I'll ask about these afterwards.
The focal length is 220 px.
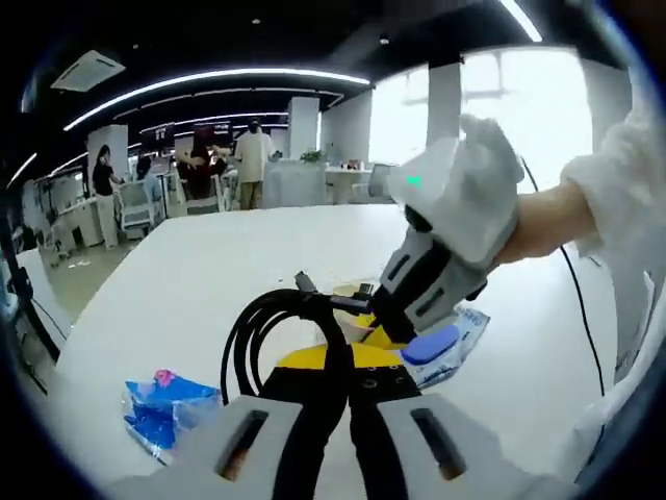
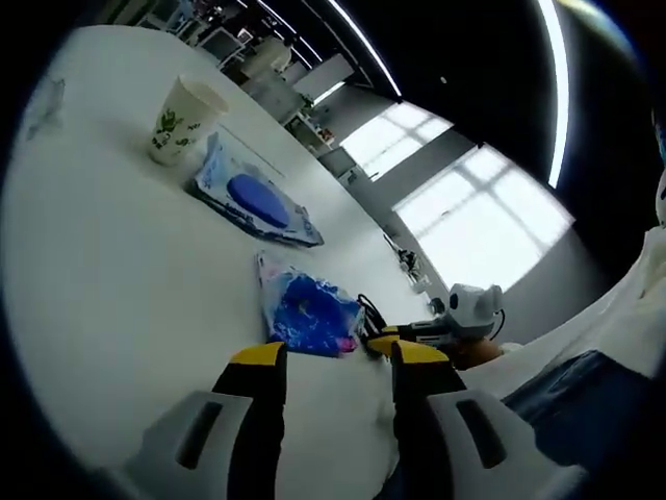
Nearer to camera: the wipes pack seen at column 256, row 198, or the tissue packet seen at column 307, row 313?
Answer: the tissue packet
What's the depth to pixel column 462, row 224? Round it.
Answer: 7 ft
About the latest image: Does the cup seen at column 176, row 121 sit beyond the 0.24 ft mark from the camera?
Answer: yes
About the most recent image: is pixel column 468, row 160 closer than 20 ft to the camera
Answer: yes
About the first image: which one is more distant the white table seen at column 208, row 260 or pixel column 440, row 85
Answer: pixel column 440, row 85
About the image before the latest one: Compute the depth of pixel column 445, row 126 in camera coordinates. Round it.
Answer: 8 ft
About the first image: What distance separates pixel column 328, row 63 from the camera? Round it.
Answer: 10 ft
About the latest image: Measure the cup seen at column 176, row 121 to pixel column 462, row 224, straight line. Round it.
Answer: 9 ft
